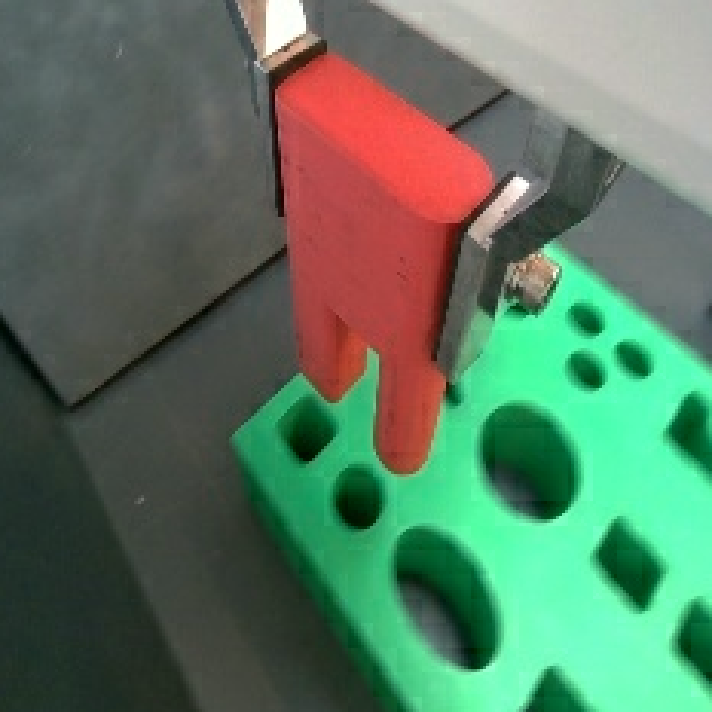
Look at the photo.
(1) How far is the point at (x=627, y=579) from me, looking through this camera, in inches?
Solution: I'd say 10.1 inches.
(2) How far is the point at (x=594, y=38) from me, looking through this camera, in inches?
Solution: I'd say 2.5 inches.
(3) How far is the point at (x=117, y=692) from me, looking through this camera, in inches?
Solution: I'd say 7.3 inches.
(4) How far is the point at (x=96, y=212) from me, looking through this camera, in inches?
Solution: I'd say 12.3 inches.
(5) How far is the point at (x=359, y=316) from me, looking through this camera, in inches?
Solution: I'd say 6.0 inches.
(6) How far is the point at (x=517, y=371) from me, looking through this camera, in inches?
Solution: I'd say 11.3 inches.
